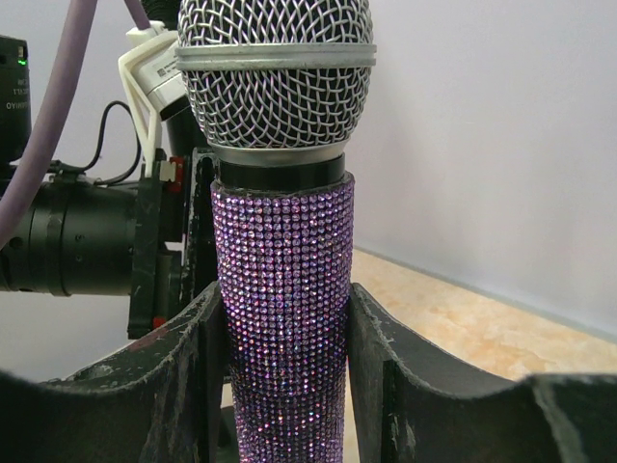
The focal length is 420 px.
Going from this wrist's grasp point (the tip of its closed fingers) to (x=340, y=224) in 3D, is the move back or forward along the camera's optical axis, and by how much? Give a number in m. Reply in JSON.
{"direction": "back", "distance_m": 0.038}

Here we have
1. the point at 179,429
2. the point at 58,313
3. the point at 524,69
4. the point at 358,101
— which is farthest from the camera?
the point at 58,313

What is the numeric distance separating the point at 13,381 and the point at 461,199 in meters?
0.627

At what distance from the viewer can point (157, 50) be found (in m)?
0.188

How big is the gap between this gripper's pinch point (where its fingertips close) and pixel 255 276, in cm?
4.3

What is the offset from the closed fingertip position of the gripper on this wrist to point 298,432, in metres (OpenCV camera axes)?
(0.004, 0.038, -0.026)

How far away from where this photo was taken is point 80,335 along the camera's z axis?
658mm

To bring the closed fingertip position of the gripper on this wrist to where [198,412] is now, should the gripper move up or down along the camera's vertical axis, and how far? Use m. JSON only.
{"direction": "down", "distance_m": 0.019}

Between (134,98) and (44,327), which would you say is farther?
(44,327)

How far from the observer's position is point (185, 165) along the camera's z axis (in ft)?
0.638

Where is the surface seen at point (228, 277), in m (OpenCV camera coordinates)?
(-0.022, 0.012, 0.113)

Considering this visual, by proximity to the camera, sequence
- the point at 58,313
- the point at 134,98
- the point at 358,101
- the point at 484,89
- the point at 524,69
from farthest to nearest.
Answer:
the point at 58,313 > the point at 484,89 > the point at 524,69 > the point at 134,98 > the point at 358,101

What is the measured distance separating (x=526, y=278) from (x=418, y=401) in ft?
1.930

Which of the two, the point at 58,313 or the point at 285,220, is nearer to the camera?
the point at 285,220

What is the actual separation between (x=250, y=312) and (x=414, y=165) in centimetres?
58.4

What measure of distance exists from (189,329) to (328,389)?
48 millimetres

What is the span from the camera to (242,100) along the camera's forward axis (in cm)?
9.1

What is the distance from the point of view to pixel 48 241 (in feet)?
0.610

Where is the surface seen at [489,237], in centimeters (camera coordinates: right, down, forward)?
(25.8, 0.9, 59.8)

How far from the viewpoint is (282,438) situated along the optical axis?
12.3cm

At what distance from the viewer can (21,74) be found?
0.587 feet

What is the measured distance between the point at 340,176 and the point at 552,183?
0.482 metres

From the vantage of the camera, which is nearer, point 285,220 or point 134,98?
point 285,220

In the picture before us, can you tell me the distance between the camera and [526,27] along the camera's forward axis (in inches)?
17.86

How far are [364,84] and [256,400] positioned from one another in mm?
92

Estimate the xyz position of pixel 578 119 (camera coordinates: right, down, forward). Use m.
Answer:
(0.290, -0.121, 0.449)

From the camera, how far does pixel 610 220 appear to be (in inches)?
18.28
